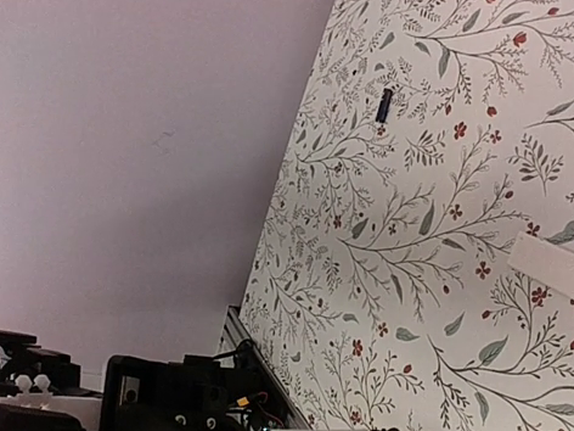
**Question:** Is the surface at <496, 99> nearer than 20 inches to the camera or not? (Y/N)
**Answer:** Y

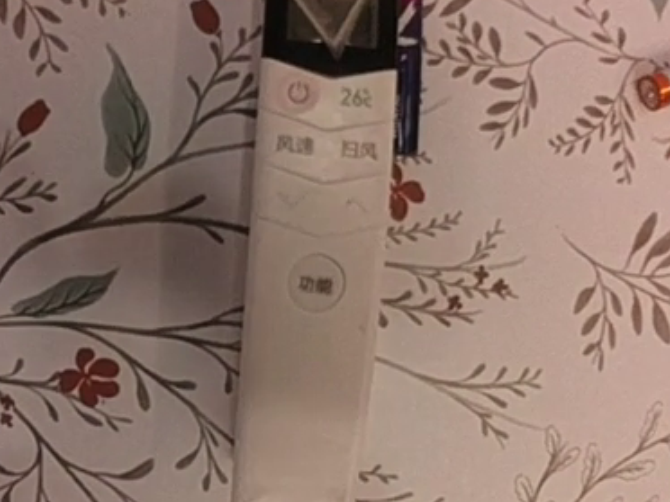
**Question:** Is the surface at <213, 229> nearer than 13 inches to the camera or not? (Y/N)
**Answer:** Y

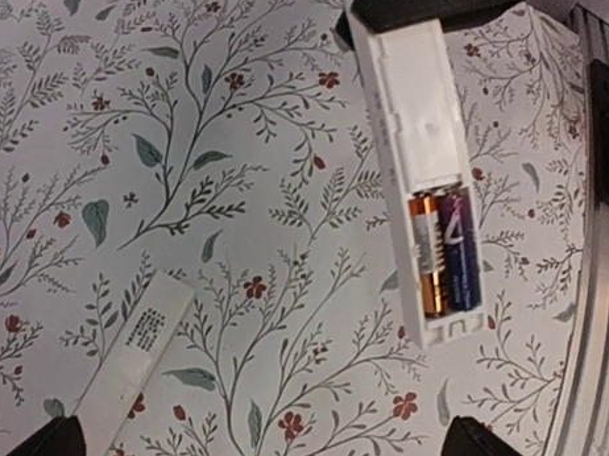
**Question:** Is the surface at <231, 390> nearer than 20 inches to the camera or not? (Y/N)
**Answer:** Y

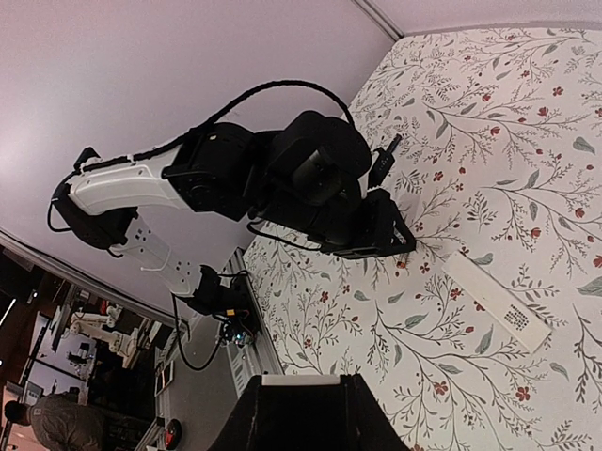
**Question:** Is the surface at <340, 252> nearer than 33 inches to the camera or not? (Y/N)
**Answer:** Y

